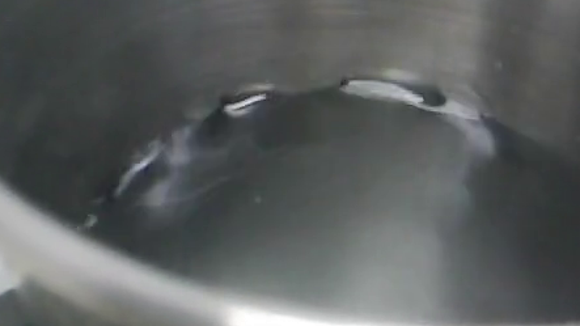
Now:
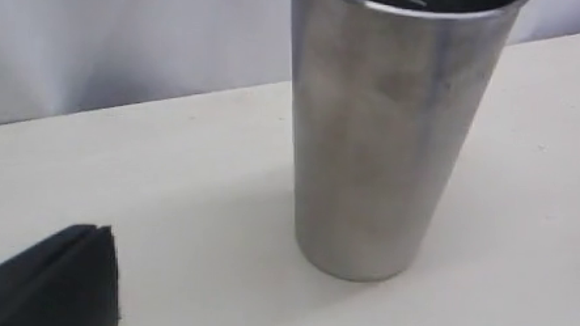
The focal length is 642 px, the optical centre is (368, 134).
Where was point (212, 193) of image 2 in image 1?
out of view
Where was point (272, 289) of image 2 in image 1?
out of view
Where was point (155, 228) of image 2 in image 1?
out of view
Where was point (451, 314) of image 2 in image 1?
out of view
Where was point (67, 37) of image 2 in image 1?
out of view
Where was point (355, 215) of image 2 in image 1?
out of view
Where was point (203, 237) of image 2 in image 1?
out of view
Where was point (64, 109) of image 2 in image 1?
out of view
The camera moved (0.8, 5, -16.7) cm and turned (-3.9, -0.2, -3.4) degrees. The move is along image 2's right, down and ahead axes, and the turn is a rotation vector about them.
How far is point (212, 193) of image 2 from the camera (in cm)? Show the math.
Same point in image 1: out of view, so can't triangulate
Depth by eye ≈ 33.4 cm
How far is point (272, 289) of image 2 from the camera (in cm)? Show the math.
Same point in image 1: out of view, so can't triangulate
Depth by eye ≈ 29.4 cm
